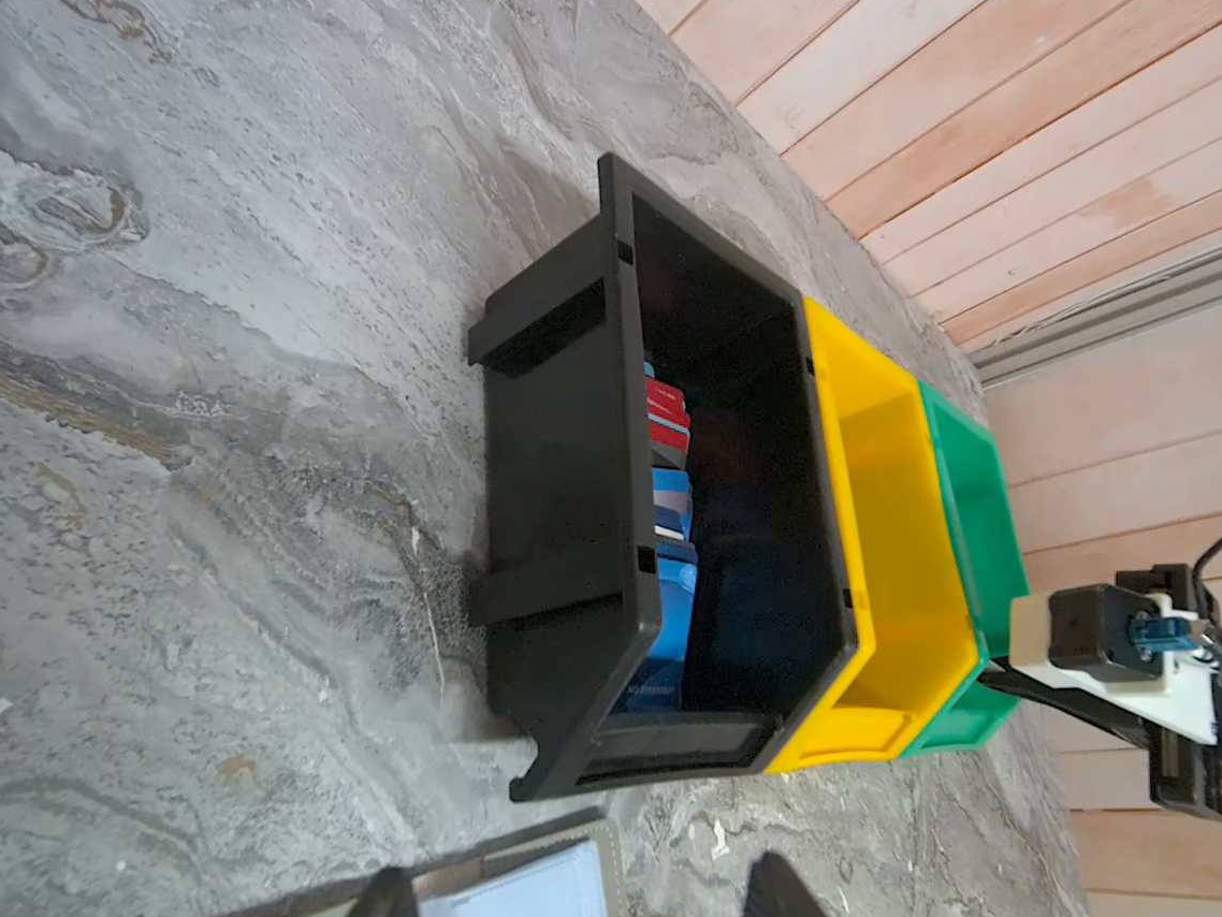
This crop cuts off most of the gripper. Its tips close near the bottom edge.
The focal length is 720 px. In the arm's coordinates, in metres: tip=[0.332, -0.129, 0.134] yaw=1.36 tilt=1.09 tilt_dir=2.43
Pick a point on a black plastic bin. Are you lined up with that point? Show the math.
Black plastic bin: pixel (604, 286)
Going straight down, the gripper lands at: (226, 879)
Gap right in the image ≈ 0.055 m
Gap up in the image ≈ 0.151 m
Image right, in the arm's axes = (cos(yaw), sin(yaw)) = (cos(1.36), sin(1.36)) = (0.209, 0.978)
Image up, in the arm's axes = (-sin(yaw), cos(yaw)) = (-0.978, 0.209)
Move = gap right · image right + gap up · image up = 0.055 · (0.209, 0.978) + 0.151 · (-0.978, 0.209) = (-0.136, 0.085) m
Target = tip + move = (0.332, -0.129) + (-0.136, 0.085) = (0.196, -0.044) m
Distance to move = √((-0.136)² + 0.085²) = 0.160 m
Lined up (within 0.02 m)? 0.160 ≥ 0.02, so no
